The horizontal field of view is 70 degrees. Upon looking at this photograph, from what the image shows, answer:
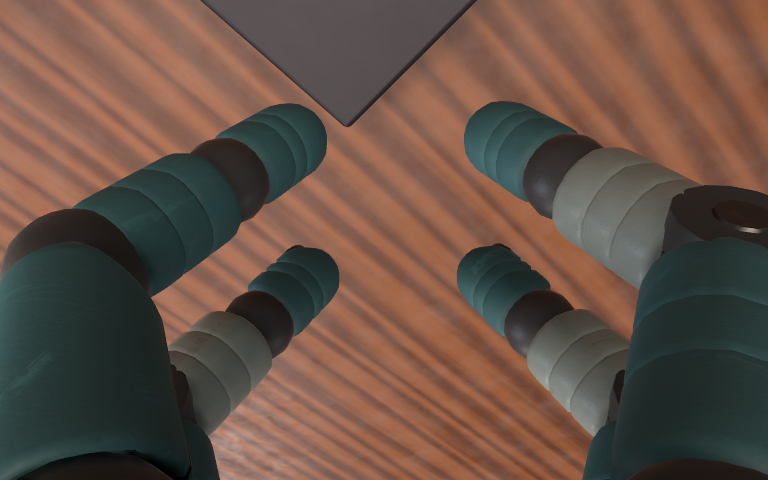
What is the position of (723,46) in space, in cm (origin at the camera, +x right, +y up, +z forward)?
(30.2, 17.2, 48.6)

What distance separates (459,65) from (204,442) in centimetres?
47.3

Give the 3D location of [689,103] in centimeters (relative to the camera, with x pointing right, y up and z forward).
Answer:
(29.0, 12.9, 51.8)

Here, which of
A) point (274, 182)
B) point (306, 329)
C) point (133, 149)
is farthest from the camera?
point (306, 329)

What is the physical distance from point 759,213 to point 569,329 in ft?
0.144

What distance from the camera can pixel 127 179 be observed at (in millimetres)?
86

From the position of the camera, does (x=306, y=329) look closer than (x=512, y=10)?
No

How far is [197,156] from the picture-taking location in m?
0.091

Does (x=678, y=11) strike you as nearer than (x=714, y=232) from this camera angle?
No

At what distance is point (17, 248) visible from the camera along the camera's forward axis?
7.3 cm

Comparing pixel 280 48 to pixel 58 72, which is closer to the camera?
pixel 280 48

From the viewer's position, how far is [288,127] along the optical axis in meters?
0.105

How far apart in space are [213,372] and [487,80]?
0.468 m

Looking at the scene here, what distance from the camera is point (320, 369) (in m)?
0.779

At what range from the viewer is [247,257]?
0.666 metres

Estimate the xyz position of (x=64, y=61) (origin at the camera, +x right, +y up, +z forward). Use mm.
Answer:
(-312, 175, 535)

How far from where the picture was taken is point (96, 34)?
517 millimetres

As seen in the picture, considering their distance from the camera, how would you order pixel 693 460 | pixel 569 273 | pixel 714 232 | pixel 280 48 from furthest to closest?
pixel 569 273
pixel 280 48
pixel 714 232
pixel 693 460

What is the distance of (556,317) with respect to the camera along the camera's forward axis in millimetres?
112

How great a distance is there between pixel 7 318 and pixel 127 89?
55.6 centimetres

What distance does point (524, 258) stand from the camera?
0.639 m

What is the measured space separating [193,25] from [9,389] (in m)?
0.521

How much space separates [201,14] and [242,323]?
0.468 metres
